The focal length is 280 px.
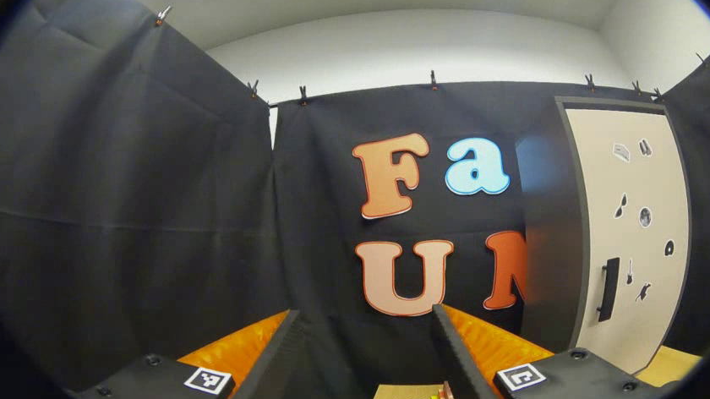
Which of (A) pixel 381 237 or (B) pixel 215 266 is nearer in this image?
(B) pixel 215 266

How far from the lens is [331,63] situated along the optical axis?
1.640m

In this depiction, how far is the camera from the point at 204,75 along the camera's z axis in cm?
64.2

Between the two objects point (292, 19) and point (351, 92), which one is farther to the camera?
point (292, 19)

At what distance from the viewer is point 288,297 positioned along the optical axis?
960 millimetres

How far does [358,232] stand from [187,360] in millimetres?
912

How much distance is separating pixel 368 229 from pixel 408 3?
2.090m

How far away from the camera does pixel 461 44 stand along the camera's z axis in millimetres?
1480

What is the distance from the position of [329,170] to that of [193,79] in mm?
635

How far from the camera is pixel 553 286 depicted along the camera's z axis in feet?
1.586

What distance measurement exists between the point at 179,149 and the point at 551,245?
95.7 centimetres

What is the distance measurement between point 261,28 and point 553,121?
8.375 ft

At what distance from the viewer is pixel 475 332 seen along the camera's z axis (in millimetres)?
111

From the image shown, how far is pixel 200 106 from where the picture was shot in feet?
2.118

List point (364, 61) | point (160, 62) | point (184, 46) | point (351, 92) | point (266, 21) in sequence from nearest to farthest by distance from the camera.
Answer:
point (160, 62)
point (184, 46)
point (351, 92)
point (364, 61)
point (266, 21)

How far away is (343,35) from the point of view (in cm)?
165.7

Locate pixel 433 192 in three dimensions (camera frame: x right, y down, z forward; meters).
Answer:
(0.279, -0.028, 0.935)

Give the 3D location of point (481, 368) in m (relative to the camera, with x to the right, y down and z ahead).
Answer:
(0.049, 0.077, 0.078)

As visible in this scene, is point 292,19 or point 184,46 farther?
point 292,19

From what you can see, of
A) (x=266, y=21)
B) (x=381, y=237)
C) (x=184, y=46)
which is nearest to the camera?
(x=184, y=46)

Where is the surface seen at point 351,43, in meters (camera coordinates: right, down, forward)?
(-0.035, -1.260, 1.632)

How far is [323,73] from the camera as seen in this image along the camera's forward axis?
164.2 centimetres

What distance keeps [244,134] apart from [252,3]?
70.30 inches
